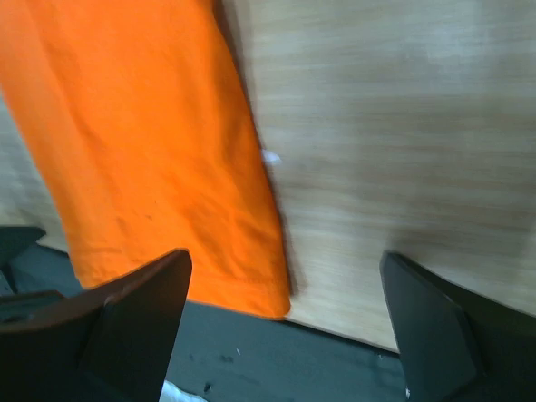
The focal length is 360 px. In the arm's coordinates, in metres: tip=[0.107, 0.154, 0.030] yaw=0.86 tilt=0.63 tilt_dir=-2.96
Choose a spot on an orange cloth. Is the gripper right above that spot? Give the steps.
Orange cloth: pixel (123, 94)
Where the gripper would land: (308, 237)
Error right in the picture ≈ -0.100 m
Error up in the picture ≈ 0.056 m
Picture right, in the arm's axes = (cos(yaw), sin(yaw)) = (cos(0.86), sin(0.86)) = (0.652, 0.758)
Picture up, in the arm's axes = (-sin(yaw), cos(yaw)) = (-0.758, 0.652)
Move = error right · picture right + error up · picture up = -0.100 · (0.652, 0.758) + 0.056 · (-0.758, 0.652) = (-0.108, -0.039) m
Goal = tip + move = (0.107, 0.154) + (-0.108, -0.039) = (-0.001, 0.115) m
Length of the move = √((-0.108)² + (-0.039)²) = 0.115 m
Lined up (within 0.02 m)? 0.115 ≥ 0.02, so no
